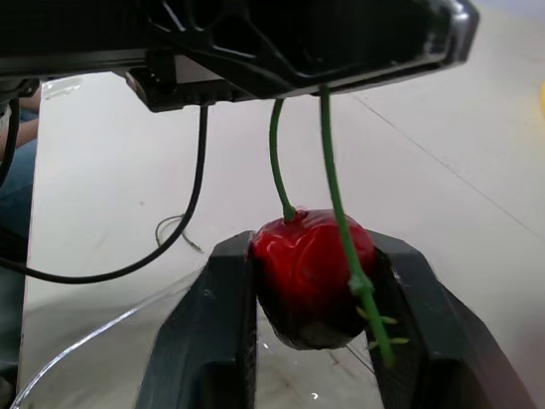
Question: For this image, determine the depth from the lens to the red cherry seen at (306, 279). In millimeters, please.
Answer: Its depth is about 72 millimeters.

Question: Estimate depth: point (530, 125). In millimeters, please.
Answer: Point (530, 125) sits about 412 millimeters away.

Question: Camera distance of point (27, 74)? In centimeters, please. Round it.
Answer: The camera is 9 centimeters from point (27, 74).

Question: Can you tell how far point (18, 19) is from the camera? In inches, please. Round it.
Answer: The depth is 3 inches.

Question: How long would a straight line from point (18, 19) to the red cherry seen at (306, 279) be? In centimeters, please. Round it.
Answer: Roughly 8 centimeters in a straight line.

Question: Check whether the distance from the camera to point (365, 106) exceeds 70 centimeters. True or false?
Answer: false

